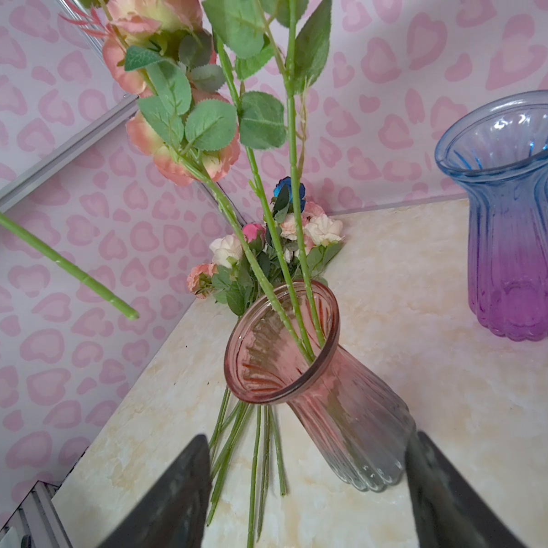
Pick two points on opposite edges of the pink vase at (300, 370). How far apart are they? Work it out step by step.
True size ≈ 21.2 cm
Edges: (256, 303), (380, 490)
Apparent size = √((380 - 256)² + (490 - 303)²) = 224 px
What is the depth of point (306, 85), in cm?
17.3
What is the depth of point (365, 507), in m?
0.318
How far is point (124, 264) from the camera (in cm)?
74.4
